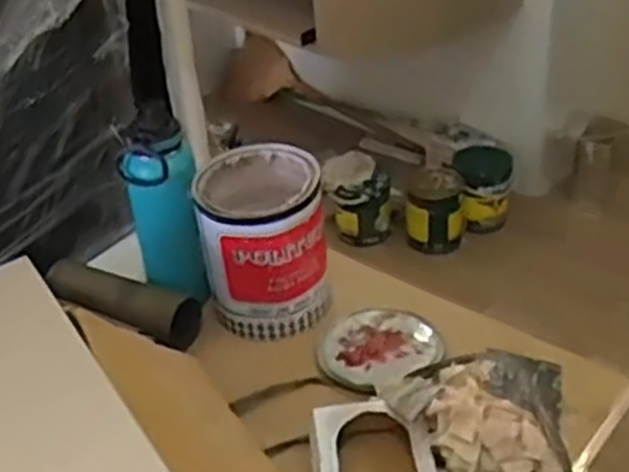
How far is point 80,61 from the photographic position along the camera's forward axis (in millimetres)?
1122

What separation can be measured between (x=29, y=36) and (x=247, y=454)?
0.57 m

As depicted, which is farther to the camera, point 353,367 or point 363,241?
point 363,241

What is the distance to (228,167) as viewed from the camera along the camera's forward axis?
111.8cm

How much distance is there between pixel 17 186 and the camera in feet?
3.68

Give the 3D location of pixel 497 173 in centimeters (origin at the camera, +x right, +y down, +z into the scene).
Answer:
(51.5, -17.5, 243.0)

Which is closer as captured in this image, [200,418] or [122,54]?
[200,418]

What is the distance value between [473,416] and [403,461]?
0.10 metres

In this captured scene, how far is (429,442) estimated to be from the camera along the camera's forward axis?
0.87 meters

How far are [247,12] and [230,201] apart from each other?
146.0 centimetres

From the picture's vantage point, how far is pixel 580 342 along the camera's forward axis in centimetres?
272.9

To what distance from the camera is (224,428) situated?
0.85m

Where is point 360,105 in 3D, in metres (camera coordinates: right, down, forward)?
(0.157, -0.445, 2.928)

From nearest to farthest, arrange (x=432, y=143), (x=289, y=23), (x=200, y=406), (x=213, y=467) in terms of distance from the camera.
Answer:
(x=213, y=467)
(x=200, y=406)
(x=289, y=23)
(x=432, y=143)

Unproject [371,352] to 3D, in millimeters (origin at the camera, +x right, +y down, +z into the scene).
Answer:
(71, 144, 1063)

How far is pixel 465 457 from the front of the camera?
33.37 inches

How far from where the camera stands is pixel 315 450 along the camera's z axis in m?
0.90

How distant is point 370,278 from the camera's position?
47.47 inches

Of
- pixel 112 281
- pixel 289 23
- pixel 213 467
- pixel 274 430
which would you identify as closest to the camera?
pixel 213 467

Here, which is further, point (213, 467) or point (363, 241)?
point (363, 241)

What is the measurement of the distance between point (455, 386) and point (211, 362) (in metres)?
0.33

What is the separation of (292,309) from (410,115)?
1873 mm

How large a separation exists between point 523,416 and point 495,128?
6.709 feet
